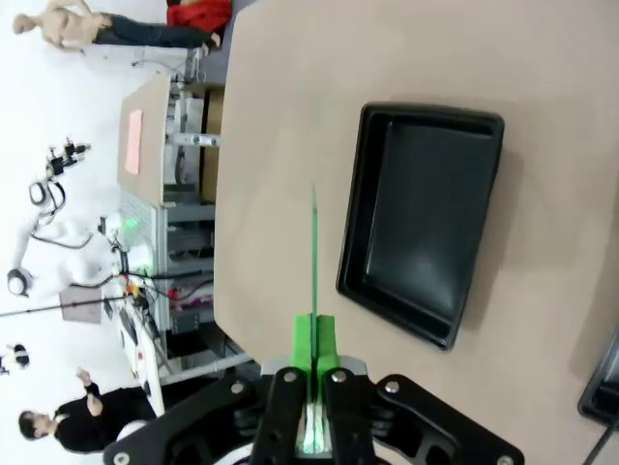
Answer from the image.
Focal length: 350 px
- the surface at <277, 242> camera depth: 47.1 cm
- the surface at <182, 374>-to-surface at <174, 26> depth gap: 39.6 cm
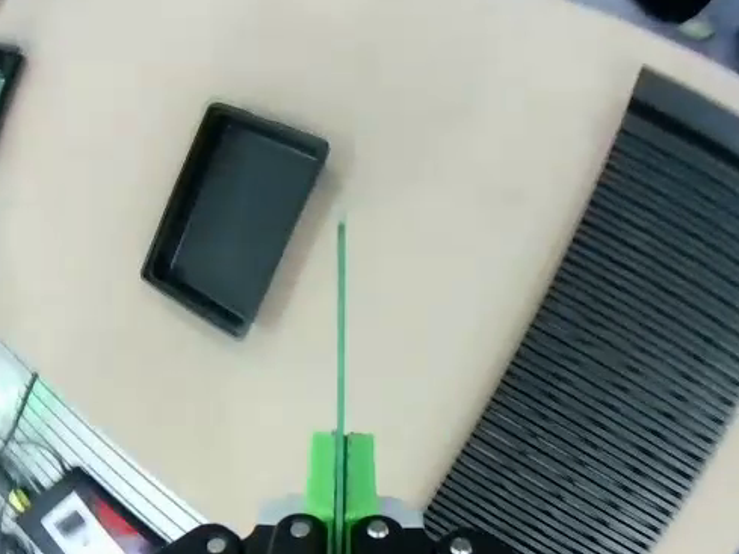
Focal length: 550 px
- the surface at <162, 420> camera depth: 52.3 cm
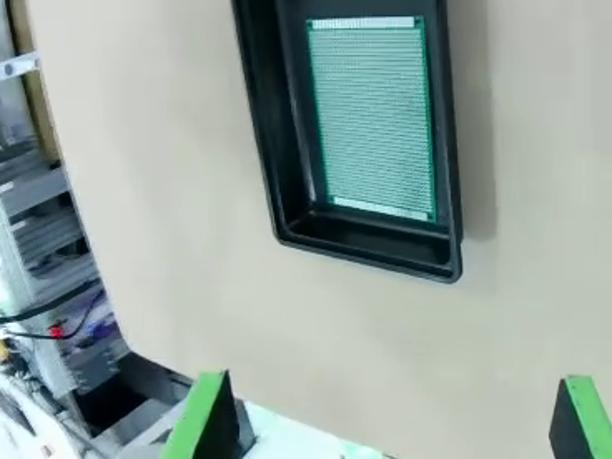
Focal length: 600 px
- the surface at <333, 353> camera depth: 45.1 cm
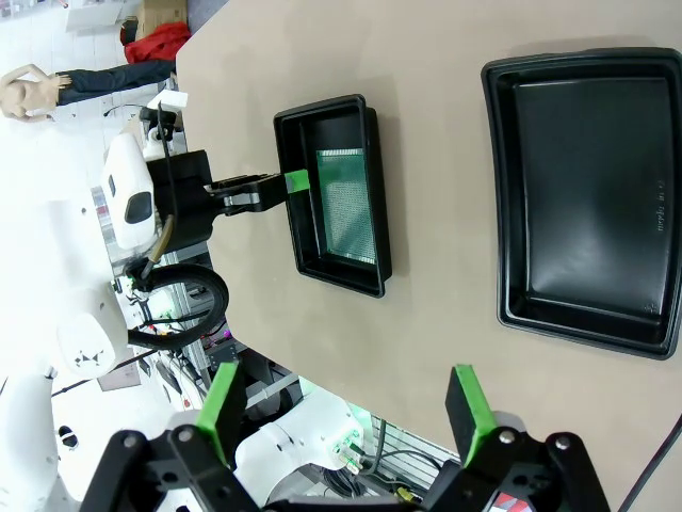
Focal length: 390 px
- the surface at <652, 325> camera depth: 20.1 cm
